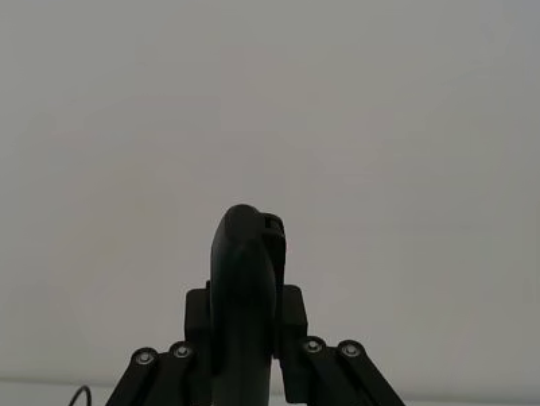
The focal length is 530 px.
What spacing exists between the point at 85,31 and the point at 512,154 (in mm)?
364

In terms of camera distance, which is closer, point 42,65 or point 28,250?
point 42,65

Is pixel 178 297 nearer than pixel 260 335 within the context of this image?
No

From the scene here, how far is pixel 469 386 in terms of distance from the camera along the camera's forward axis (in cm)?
51.2

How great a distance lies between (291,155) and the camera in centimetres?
46.0

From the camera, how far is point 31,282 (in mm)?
573

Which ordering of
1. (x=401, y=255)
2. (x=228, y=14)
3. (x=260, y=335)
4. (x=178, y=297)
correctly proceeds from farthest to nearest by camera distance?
(x=178, y=297) → (x=401, y=255) → (x=228, y=14) → (x=260, y=335)

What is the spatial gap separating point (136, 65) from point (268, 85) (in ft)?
0.383

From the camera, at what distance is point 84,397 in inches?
23.10

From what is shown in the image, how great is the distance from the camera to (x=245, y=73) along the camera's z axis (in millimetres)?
436

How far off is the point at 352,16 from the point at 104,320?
0.405 m

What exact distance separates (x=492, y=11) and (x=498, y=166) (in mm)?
118

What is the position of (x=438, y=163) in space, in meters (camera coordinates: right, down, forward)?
(0.135, -0.032, 0.440)

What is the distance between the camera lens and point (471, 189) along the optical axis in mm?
443

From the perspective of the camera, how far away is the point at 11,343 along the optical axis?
615 mm

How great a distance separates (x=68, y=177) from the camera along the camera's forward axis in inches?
20.08

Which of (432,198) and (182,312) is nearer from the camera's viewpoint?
(432,198)

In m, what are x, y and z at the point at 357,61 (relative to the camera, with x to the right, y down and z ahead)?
(0.067, -0.110, 0.418)

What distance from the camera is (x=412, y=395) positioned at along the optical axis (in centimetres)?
52.9

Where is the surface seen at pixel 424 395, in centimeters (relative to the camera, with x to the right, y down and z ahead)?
(14.8, 18.5, 52.4)

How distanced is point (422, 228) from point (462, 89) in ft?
0.394

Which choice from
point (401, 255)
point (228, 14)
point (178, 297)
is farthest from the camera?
point (178, 297)

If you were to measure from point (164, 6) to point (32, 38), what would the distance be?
130 mm
